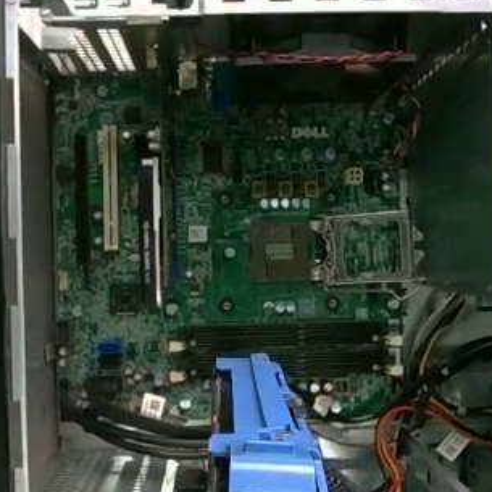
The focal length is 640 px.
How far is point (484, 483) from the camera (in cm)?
42.3
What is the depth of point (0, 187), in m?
0.29
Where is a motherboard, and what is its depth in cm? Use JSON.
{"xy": [226, 228], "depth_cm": 45.0}
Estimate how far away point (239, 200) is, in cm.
45.1
